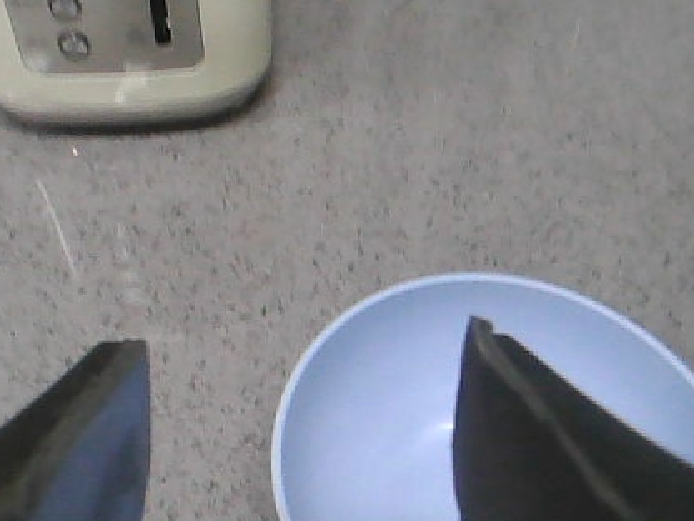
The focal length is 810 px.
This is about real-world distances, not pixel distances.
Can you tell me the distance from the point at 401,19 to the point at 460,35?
0.123 feet

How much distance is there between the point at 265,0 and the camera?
388 millimetres

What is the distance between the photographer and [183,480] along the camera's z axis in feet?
0.958

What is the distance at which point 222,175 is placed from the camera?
15.49 inches

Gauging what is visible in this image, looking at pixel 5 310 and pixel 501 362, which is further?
pixel 5 310

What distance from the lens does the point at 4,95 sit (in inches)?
15.11

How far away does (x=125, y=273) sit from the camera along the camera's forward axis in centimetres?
35.1

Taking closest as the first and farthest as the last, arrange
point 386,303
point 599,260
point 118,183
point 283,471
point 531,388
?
point 531,388, point 283,471, point 386,303, point 599,260, point 118,183

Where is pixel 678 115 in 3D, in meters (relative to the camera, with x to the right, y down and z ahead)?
(0.172, -0.076, 0.433)

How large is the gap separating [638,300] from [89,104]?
26.4cm

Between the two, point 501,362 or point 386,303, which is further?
point 386,303

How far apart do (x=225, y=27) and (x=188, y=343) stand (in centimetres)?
14.7

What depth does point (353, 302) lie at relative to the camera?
34.5cm

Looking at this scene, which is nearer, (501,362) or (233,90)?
(501,362)

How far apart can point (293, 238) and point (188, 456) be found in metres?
0.111

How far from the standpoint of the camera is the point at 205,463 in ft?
0.974

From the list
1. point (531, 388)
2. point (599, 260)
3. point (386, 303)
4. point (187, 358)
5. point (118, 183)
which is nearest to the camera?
point (531, 388)

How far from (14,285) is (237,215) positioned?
102mm

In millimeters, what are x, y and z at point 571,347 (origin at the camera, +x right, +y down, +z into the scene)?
(76, 29, 288)

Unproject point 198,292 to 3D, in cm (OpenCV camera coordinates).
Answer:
(-6.3, 1.3, 34.6)

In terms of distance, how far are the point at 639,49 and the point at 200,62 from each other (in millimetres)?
256

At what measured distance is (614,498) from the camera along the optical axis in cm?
7.8

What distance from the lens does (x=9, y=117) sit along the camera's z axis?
1.374ft
